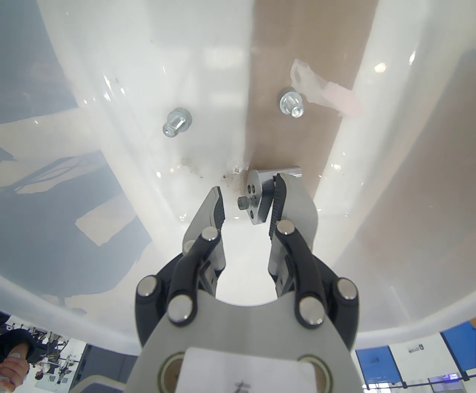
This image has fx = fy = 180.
small silver drilled metal block pixel = (x=256, y=193)
the silver bolt seen at (x=176, y=122) grip opening = 1.2 centimetres.
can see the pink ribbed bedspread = NO.
